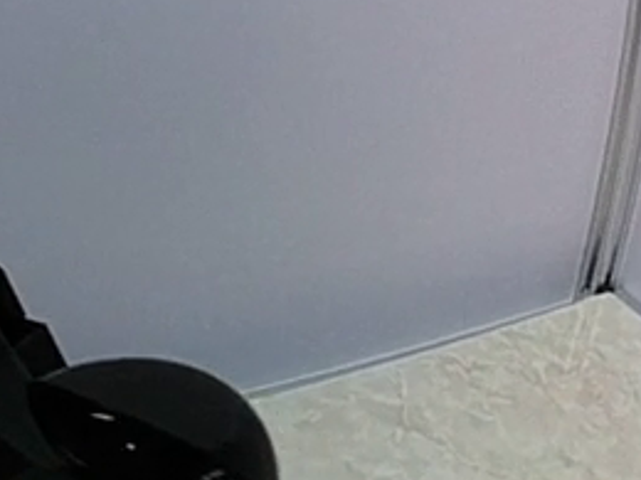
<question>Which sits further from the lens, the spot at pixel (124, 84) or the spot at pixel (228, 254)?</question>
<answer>the spot at pixel (228, 254)</answer>
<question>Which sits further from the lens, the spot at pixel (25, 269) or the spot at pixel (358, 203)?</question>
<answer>the spot at pixel (358, 203)</answer>
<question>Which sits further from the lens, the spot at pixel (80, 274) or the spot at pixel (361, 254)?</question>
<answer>the spot at pixel (361, 254)</answer>
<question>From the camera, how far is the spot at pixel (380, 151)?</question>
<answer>0.680 meters</answer>
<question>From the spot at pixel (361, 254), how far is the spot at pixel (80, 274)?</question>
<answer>0.242 meters</answer>
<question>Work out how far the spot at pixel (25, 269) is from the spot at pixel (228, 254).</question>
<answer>0.159 meters</answer>
